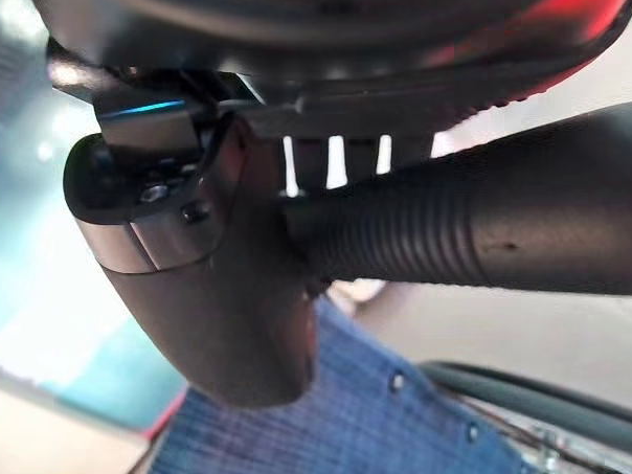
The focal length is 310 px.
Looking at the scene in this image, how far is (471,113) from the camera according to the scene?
2.57 inches

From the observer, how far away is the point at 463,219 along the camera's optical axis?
0.070 m

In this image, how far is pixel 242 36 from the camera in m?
0.043

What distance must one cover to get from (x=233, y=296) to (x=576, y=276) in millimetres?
73

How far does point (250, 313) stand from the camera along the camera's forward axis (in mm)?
74

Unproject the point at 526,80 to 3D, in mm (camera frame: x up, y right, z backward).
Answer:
(26, 35, -53)

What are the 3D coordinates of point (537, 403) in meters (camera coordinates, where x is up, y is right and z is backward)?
(-0.089, 0.118, -0.166)

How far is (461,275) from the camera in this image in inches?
2.93

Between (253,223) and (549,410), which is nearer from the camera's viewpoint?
(253,223)

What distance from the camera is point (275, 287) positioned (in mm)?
80

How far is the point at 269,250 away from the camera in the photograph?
0.251 feet

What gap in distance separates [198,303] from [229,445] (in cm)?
13.2

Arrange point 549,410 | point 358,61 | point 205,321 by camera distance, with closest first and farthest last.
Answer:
point 358,61 < point 205,321 < point 549,410

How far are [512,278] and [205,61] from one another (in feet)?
0.247

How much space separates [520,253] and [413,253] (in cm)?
2.2

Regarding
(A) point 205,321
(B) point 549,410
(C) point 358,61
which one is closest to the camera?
(C) point 358,61

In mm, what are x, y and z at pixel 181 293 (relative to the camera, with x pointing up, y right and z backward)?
(-11, -27, -63)

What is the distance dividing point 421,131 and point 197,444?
167 millimetres

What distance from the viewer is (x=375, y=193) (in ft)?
0.259

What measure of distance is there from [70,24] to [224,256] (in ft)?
0.134

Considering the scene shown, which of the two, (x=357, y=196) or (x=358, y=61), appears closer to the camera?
(x=358, y=61)

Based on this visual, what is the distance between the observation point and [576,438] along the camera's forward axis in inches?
6.27

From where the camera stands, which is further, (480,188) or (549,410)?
(549,410)
